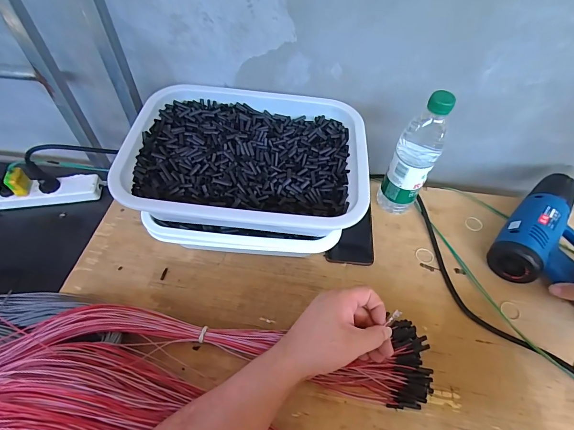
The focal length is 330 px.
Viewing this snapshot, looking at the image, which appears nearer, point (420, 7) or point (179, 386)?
point (179, 386)

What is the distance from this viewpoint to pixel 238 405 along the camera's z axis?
32.3 centimetres

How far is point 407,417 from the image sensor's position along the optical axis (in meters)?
0.412

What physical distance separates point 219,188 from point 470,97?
0.435m

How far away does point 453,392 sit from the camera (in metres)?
0.429

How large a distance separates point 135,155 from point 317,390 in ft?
1.278

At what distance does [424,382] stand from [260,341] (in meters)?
0.212

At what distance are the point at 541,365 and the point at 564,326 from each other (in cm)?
7.9

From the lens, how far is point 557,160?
620mm

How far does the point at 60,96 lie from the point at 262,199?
42.9 centimetres

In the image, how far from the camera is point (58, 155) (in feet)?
2.376

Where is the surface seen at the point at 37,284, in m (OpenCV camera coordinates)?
(-0.397, 0.111, 0.527)

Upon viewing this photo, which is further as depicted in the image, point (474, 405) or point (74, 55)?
point (74, 55)

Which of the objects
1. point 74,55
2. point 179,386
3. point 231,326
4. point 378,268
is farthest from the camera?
point 74,55

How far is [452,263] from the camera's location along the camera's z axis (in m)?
0.535

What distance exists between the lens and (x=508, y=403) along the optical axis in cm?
42.2

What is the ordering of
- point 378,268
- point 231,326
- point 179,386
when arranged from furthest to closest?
point 378,268 > point 231,326 > point 179,386

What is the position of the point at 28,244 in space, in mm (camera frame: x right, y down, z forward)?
(-439, 51, 565)

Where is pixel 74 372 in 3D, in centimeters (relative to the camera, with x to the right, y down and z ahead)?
(-22.5, 16.8, 35.2)

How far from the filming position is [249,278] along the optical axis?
51.6 centimetres

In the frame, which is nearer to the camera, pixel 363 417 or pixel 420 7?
pixel 363 417

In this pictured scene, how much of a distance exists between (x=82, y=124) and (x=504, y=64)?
0.737 meters

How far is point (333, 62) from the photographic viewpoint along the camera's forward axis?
1.779 ft
